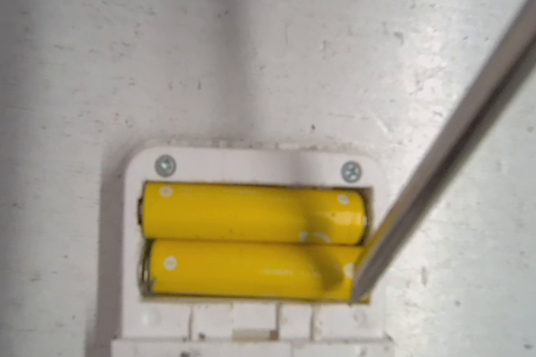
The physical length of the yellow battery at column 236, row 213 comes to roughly 4.2 cm.
